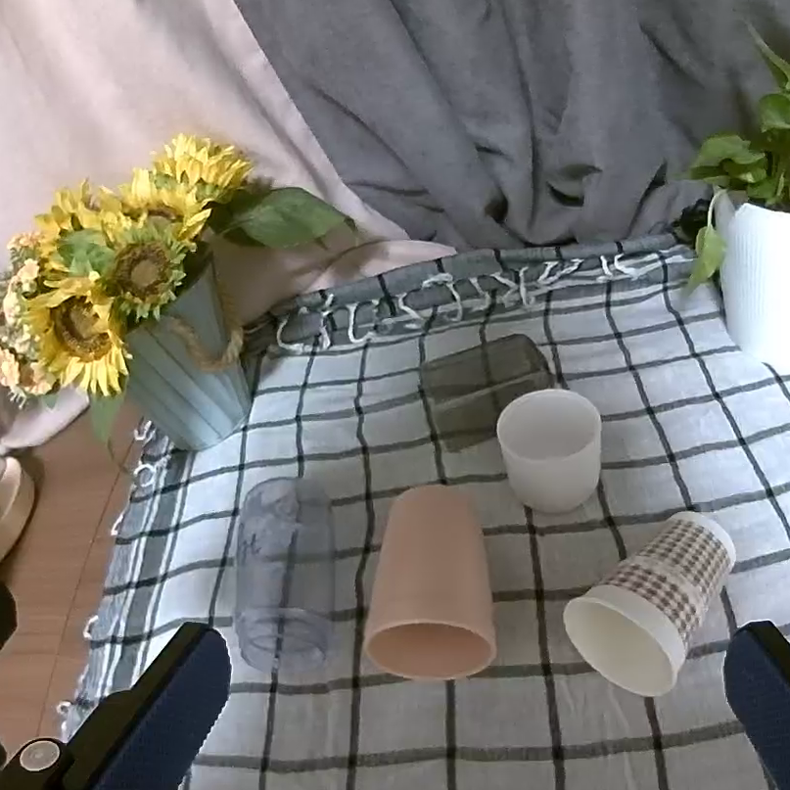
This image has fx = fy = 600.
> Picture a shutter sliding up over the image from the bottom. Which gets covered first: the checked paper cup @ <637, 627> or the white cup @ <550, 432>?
The checked paper cup.
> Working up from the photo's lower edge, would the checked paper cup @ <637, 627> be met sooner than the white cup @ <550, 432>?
Yes.
